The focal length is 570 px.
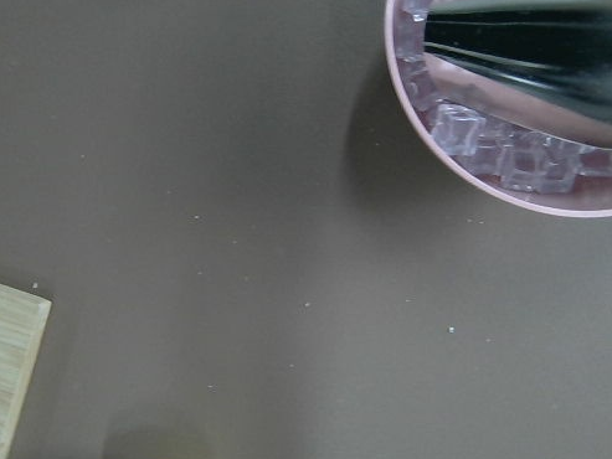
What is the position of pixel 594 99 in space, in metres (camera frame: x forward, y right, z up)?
(0.290, 0.145, 0.066)

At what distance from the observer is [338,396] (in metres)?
0.396

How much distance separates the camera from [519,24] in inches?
11.63

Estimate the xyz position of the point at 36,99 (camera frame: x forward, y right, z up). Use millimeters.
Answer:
(405, -193, 93)

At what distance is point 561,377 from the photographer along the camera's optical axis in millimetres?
388

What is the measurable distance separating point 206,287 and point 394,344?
0.442 feet

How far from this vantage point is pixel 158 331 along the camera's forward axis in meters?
0.402

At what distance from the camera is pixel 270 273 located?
39.8cm

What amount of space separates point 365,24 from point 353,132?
7.5 cm

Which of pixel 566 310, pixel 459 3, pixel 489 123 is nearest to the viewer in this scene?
pixel 459 3

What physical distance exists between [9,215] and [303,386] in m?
0.241

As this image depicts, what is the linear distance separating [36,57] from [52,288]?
16.6 cm

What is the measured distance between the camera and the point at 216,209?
0.400 metres

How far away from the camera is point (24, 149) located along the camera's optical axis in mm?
406

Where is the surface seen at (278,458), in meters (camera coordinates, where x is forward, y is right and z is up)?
(0.398, -0.019, -0.157)

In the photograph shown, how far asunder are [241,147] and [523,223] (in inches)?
7.84

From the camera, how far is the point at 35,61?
405 mm

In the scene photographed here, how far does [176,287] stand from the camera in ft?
1.316

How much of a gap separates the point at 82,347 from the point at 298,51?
10.13 inches

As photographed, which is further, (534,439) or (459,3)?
(534,439)

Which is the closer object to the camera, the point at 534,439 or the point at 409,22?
the point at 409,22

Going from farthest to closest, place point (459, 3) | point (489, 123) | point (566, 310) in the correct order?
point (566, 310)
point (489, 123)
point (459, 3)
